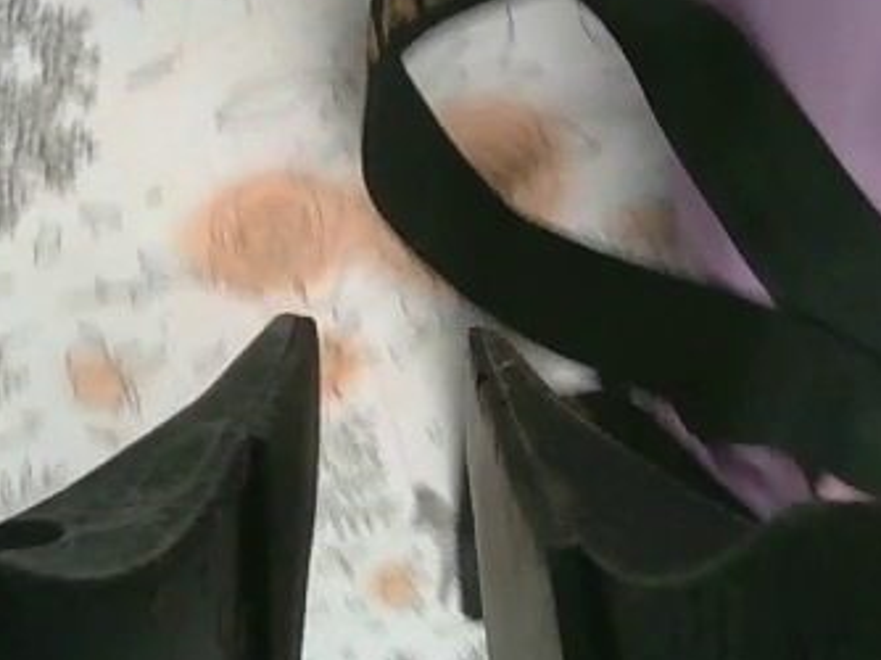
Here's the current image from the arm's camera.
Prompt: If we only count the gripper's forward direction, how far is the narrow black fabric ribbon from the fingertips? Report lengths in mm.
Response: Around 23 millimetres.

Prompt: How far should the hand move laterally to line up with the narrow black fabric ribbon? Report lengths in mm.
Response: Right 93 millimetres.

